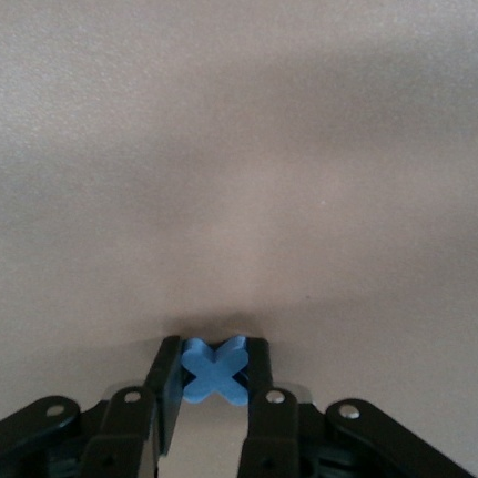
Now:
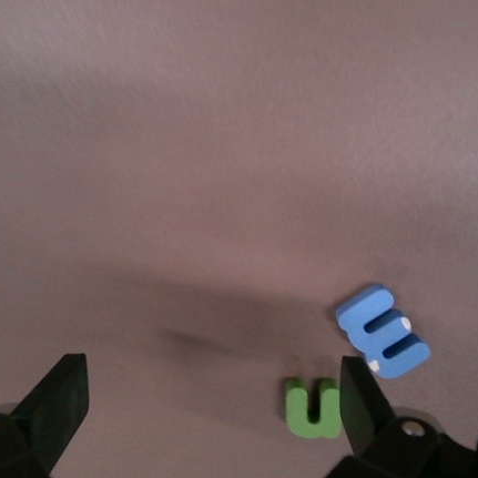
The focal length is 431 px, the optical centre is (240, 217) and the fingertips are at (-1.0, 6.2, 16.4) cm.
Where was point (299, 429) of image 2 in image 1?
out of view
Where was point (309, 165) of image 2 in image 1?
out of view
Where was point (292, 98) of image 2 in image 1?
out of view
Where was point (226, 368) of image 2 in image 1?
[437, 240]
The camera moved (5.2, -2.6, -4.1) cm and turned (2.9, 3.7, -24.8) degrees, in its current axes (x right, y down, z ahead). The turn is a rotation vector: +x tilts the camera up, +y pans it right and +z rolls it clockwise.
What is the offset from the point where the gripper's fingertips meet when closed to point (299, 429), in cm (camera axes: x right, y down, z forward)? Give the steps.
Same point in image 1: out of view, so can't triangulate
Depth ≈ 18.3 cm
Right of the camera = (x - centre x) * depth / focal length = (299 - 240) * 18.3 / 431 = 2.5 cm
Down from the camera = (y - centre y) * depth / focal length = (429 - 217) * 18.3 / 431 = 9.0 cm
Offset = (right, down, depth) - fingertips = (2.5, 9.0, 18.3) - (-1.0, 6.2, 16.4) = (3.5, 2.8, 1.9) cm
Is that point where the fingertips would close? no
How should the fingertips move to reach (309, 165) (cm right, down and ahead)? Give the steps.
Same point in image 1: out of view, so can't triangulate
Depth ≈ 16.9 cm
Right of the camera = (x - centre x) * depth / focal length = (309 - 240) * 16.9 / 431 = 2.7 cm
Down from the camera = (y - centre y) * depth / focal length = (165 - 217) * 16.9 / 431 = -2.0 cm
Offset = (right, down, depth) - fingertips = (2.7, -2.0, 16.9) - (-1.0, 6.2, 16.4) = (3.7, -8.2, 0.5) cm
Is that point where the fingertips would close? no
